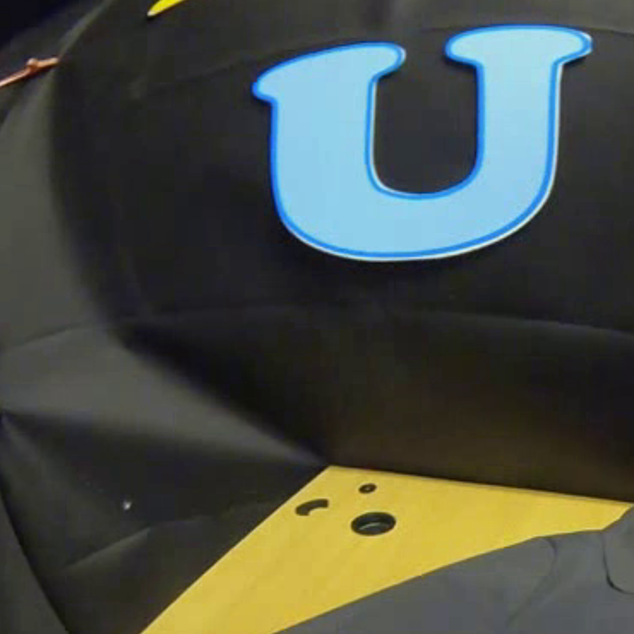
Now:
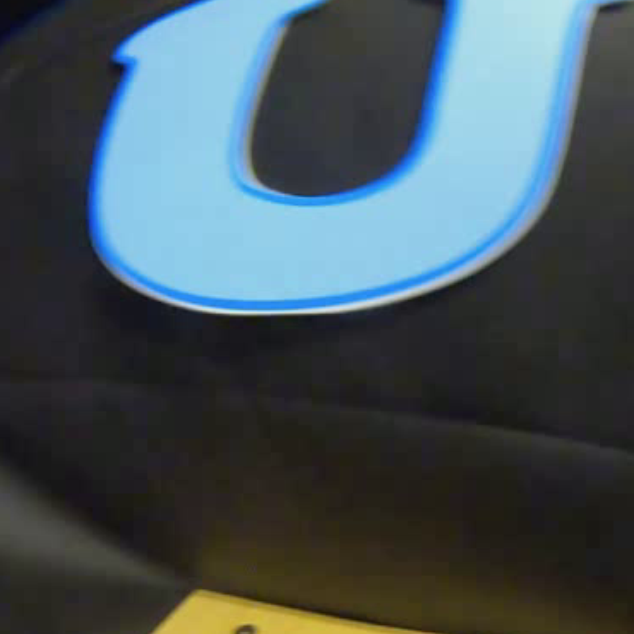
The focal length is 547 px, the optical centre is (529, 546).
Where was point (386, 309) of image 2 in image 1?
[470, 254]
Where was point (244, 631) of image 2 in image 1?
[367, 487]
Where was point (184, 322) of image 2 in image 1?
[343, 266]
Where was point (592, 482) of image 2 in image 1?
[603, 356]
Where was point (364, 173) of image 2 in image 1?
[449, 179]
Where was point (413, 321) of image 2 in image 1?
[485, 262]
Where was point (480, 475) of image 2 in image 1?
[532, 355]
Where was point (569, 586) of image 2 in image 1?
[599, 436]
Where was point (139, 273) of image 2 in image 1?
[307, 238]
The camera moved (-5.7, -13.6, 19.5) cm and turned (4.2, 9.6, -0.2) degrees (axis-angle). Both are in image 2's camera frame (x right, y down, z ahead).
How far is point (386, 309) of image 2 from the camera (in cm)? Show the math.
In image 1: (470, 254)
Lens distortion: too large to triangulate
Depth by eye ≈ 28.0 cm
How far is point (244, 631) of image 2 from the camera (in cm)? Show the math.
In image 1: (367, 487)
Lens distortion: too large to triangulate
Depth by eye ≈ 48.9 cm
